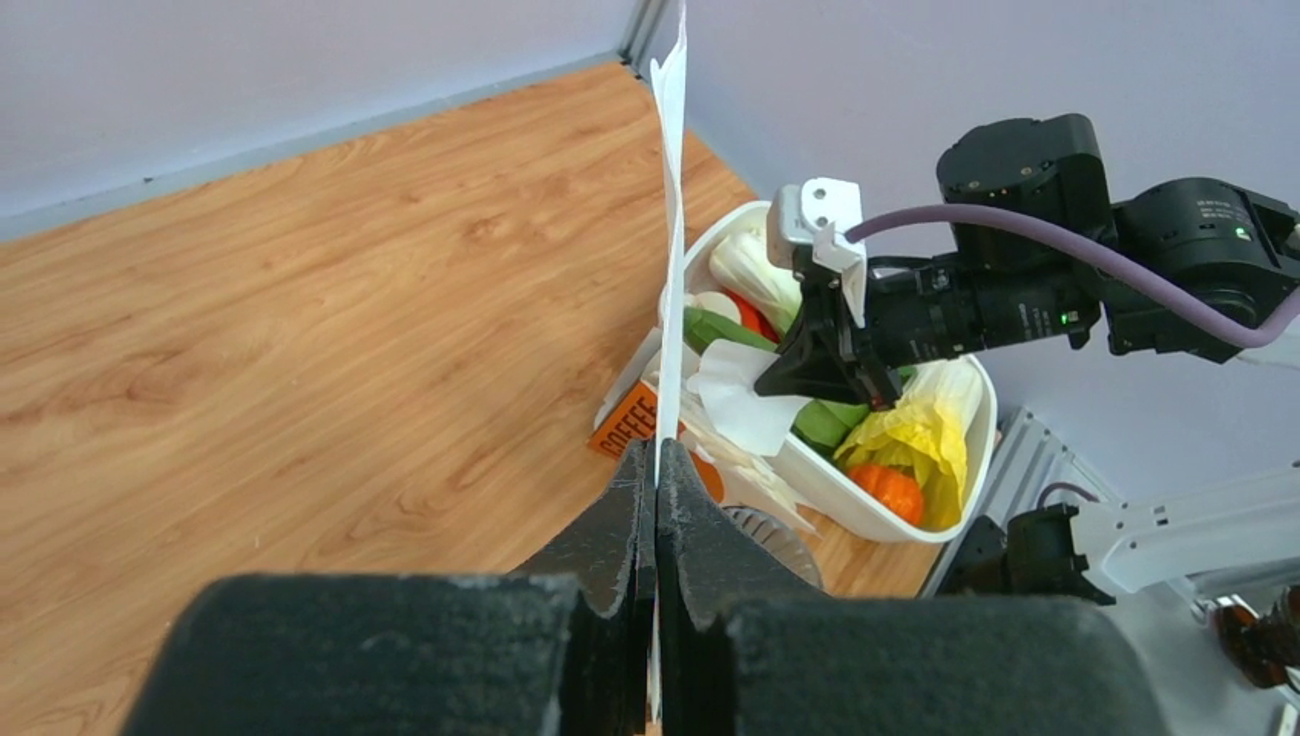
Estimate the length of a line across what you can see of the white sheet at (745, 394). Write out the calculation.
Physical span ≈ 7.4 cm
Opposite edges: (720, 434), (772, 352)
Span in the image = √((772 − 720)² + (434 − 352)²) = 97 px
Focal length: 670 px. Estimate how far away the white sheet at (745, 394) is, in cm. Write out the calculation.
Distance from the camera = focal length × physical span / span in the image = 670 × 7.4 / 97 = 51.1 cm
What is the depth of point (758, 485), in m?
0.517
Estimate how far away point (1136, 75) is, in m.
0.630
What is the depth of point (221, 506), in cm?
44.7
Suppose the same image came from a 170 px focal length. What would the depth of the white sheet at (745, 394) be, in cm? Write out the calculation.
Distance from the camera = focal length × physical span / span in the image = 170 × 7.4 / 97 = 13.0 cm
